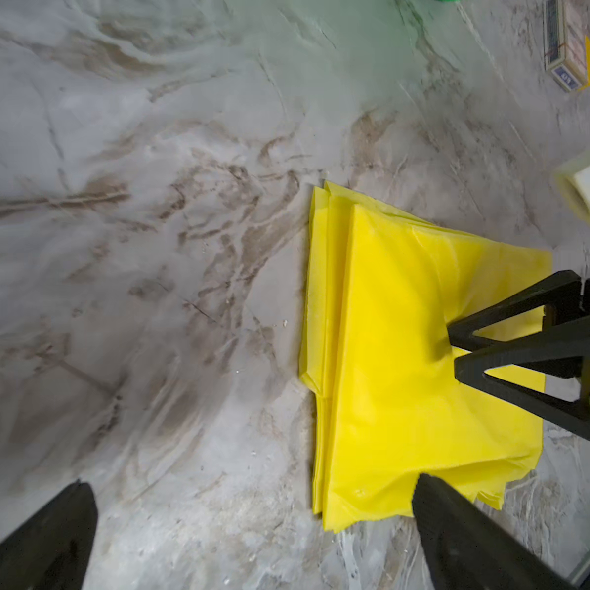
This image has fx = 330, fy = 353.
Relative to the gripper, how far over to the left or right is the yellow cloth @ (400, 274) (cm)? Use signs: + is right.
9.0
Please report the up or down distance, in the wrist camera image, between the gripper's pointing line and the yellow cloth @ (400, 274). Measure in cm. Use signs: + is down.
-1.1
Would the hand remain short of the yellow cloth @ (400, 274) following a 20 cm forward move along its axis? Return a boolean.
False
